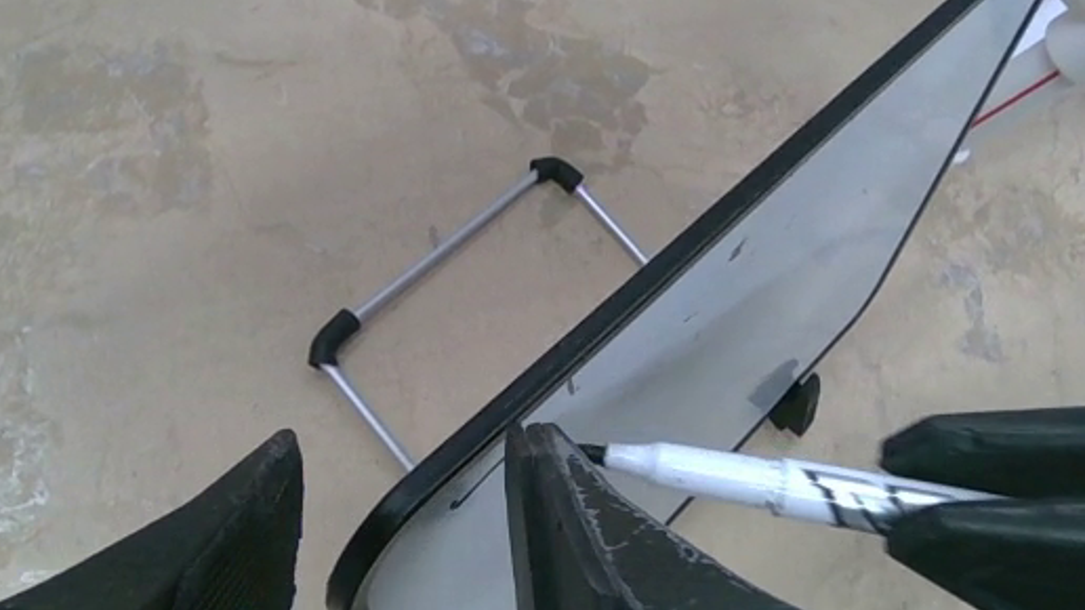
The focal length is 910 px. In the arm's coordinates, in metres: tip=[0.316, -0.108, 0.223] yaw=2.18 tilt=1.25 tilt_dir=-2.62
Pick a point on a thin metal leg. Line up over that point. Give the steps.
Thin metal leg: at (326, 367)
Where the gripper would land: (416, 441)
Offset right in the image ~ 0.010 m (measured parallel to the ground, though from here the point appears left of the landing spot)
Offset up in the image ~ 0.076 m
Image right, in the arm's axes = (cos(yaw), sin(yaw)) = (cos(2.18), sin(2.18)) = (-0.572, 0.820)
Image up, in the arm's axes = (-sin(yaw), cos(yaw)) = (-0.820, -0.572)
Move = offset right * image right + offset up * image up = 0.010 * (-0.572, 0.820) + 0.076 * (-0.820, -0.572) = (-0.068, -0.035) m
Goal = tip + move = (0.316, -0.108) + (-0.068, -0.035) = (0.248, -0.143) m
Length of the move = sqrt((-0.068)**2 + (-0.035)**2) = 0.076 m
Lined up to begin with (within 0.02 m)? 0.076 >= 0.02, so no
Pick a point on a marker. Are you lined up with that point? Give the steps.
Marker: at (823, 493)
Where the gripper would land: (416, 441)
Offset right in the image ~ 0.062 m
Offset up in the image ~ -0.009 m
Image right, in the arm's axes = (cos(yaw), sin(yaw)) = (cos(2.18), sin(2.18)) = (-0.572, 0.820)
Image up, in the arm's axes = (-sin(yaw), cos(yaw)) = (-0.820, -0.572)
Move = offset right * image right + offset up * image up = 0.062 * (-0.572, 0.820) + (-0.009) * (-0.820, -0.572) = (-0.028, 0.056) m
Goal = tip + move = (0.316, -0.108) + (-0.028, 0.056) = (0.288, -0.052) m
Length of the move = sqrt((-0.028)**2 + 0.056**2) = 0.063 m
Lined up (within 0.02 m)? 0.063 >= 0.02, so no
